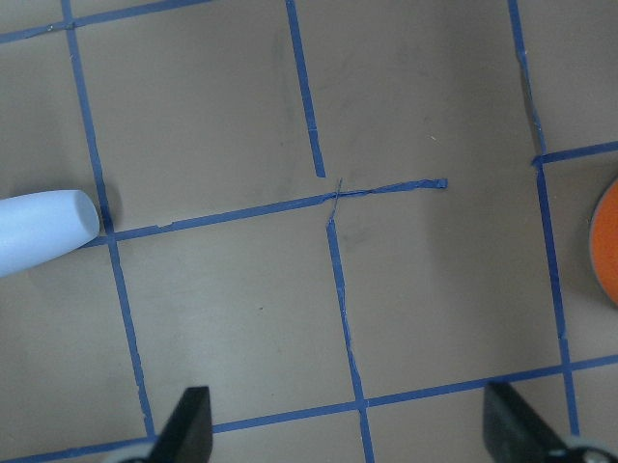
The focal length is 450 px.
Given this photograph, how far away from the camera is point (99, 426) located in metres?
0.518

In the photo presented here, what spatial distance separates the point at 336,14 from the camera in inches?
18.99

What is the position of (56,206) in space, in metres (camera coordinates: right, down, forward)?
(-0.250, -0.026, 0.440)

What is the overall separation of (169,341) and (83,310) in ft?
0.340

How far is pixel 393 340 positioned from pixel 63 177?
0.412 meters

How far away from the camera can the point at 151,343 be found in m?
0.510

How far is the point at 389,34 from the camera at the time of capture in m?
0.484

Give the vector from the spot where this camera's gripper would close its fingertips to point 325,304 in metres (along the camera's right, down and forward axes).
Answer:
(0.005, 0.023, 0.346)

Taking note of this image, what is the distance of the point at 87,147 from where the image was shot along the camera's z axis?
494 millimetres

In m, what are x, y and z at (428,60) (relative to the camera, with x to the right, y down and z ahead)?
(0.128, -0.188, 0.486)

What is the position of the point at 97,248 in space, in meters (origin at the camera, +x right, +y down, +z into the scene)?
(-0.239, 0.017, 0.503)

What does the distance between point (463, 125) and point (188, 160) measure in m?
0.305

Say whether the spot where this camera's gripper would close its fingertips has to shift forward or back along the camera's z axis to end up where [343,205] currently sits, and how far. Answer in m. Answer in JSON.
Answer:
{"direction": "forward", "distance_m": 0.337}

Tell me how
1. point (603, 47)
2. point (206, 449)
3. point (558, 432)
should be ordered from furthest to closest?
point (558, 432) → point (603, 47) → point (206, 449)

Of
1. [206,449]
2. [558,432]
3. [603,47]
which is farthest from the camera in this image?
[558,432]

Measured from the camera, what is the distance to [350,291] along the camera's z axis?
505mm

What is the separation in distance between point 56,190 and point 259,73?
26.0cm

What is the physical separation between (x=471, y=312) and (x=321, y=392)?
194 millimetres

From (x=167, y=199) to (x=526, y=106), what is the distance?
0.408 metres

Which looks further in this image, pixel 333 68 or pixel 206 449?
pixel 333 68

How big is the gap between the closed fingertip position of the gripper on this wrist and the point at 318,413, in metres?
0.385

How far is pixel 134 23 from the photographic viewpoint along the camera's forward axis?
48.3 cm

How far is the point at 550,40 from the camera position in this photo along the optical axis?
0.484m

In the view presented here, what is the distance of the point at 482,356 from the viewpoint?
510 mm

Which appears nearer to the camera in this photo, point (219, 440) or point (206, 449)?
point (206, 449)

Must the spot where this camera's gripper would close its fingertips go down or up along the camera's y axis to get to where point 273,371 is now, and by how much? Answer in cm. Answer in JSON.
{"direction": "down", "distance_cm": 10.1}

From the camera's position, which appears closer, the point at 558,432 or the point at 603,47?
the point at 603,47
